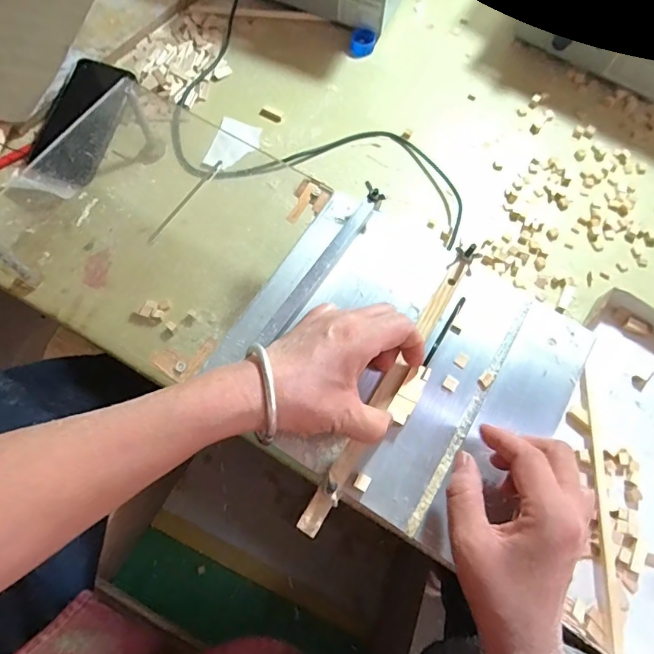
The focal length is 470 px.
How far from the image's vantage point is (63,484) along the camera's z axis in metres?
0.251

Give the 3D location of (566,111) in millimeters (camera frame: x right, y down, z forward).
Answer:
(306, -275, 595)

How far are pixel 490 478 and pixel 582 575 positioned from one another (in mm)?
160

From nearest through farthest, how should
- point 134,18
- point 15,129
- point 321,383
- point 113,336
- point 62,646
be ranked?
1. point 321,383
2. point 62,646
3. point 113,336
4. point 15,129
5. point 134,18

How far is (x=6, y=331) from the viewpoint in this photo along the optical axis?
1.129 m

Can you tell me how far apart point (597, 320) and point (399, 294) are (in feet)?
0.781

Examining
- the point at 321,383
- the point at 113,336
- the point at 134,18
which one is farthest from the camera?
the point at 134,18

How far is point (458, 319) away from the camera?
1.312ft

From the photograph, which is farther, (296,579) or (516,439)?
(296,579)

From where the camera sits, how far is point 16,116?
0.532 meters

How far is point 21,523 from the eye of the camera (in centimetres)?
24.2

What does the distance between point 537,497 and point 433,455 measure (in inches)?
3.63

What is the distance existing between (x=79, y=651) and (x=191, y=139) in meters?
0.510

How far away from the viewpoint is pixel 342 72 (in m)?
0.609

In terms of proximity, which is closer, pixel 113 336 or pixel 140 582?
pixel 113 336

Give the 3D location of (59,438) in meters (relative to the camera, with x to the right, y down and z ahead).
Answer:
(-0.147, 0.061, 0.257)

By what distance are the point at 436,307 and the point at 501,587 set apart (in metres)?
0.210

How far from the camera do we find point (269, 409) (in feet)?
0.947

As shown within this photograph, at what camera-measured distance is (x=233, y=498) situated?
697mm

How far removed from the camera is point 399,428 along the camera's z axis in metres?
0.360

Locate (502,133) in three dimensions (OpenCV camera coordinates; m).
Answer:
(0.220, -0.243, 0.585)

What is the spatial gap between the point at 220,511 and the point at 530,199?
0.592 m

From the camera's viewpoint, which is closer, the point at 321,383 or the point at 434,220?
the point at 321,383
